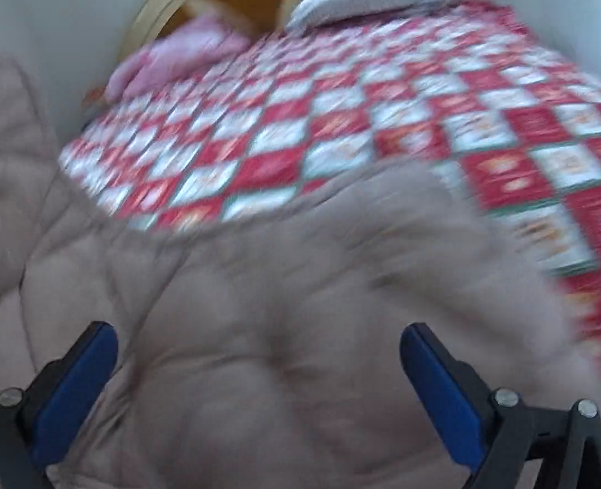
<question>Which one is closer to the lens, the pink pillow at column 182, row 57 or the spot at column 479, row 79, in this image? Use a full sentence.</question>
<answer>When the pink pillow at column 182, row 57 and the spot at column 479, row 79 are compared by distance to the camera, the closer is the spot at column 479, row 79.</answer>
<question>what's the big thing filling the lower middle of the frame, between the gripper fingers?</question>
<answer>a brownish-grey quilted blanket or comforter</answer>
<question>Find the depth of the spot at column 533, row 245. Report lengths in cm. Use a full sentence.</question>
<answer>Seen from the camera, the spot at column 533, row 245 lies at a depth of 23.7 cm.</answer>
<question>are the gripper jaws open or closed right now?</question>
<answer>open</answer>
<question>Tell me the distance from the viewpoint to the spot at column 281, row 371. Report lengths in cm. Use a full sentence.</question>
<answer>The photo places the spot at column 281, row 371 at a depth of 20.2 cm.</answer>
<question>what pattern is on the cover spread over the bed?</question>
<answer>red and white checks</answer>
